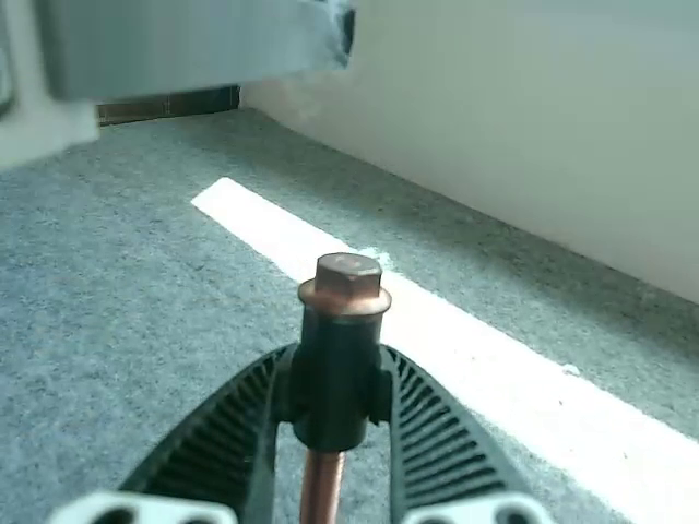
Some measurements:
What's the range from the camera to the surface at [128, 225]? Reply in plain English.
Estimated at 42.7 cm.

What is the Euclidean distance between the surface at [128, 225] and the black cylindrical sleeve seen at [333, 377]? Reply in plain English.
The distance is about 38.0 cm.

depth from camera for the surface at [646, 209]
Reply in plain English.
That's 42.8 cm.

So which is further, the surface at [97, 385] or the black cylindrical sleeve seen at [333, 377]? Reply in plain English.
Probably the surface at [97, 385].

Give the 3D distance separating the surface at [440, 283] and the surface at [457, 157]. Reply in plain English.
They're about 19.3 cm apart.

